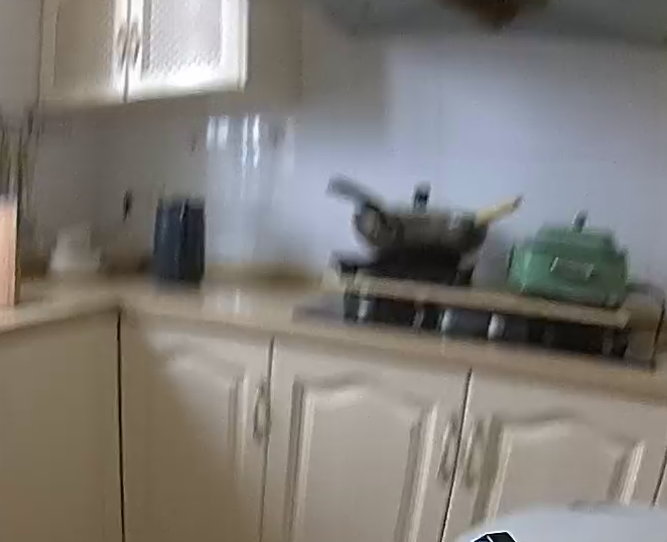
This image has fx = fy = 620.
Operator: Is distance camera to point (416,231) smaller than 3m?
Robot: yes
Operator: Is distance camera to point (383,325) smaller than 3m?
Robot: yes
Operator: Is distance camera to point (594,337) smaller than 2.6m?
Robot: yes
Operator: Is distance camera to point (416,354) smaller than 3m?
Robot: yes
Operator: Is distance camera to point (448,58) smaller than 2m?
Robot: yes
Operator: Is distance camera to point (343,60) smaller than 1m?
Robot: no
